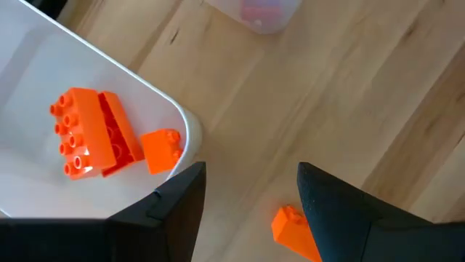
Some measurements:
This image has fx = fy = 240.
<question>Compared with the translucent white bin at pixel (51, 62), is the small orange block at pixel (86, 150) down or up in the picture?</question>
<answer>down</answer>
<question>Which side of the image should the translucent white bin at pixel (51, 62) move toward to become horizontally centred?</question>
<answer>right</answer>
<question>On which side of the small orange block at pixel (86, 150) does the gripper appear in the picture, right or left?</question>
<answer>right</answer>
